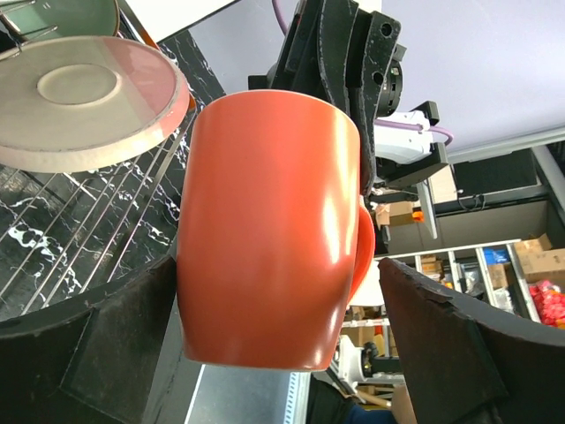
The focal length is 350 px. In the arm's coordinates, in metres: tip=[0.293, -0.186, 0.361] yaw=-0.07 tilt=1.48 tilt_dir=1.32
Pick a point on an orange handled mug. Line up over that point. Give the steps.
Orange handled mug: pixel (275, 242)
Where the gripper would land: (279, 259)
Error right in the picture ≈ -0.028 m
Error up in the picture ≈ -0.006 m (measured in the arm's xy plane; from this camera angle, the point appears above the landing spot)
Picture right, in the arm's axes = (cos(yaw), sin(yaw)) = (cos(-0.07), sin(-0.07)) = (0.998, -0.070)
Picture up, in the arm's axes = (-sin(yaw), cos(yaw)) = (0.070, 0.998)
Move = error right * picture right + error up * picture up = -0.028 * (0.998, -0.070) + (-0.006) * (0.070, 0.998) = (-0.028, -0.004) m
Goal = tip + move = (0.293, -0.186) + (-0.028, -0.004) = (0.265, -0.190) m
Length of the move = sqrt((-0.028)^2 + (-0.004)^2) = 0.028 m
Lined up before moving (within 0.02 m)? 0.028 >= 0.02, so no
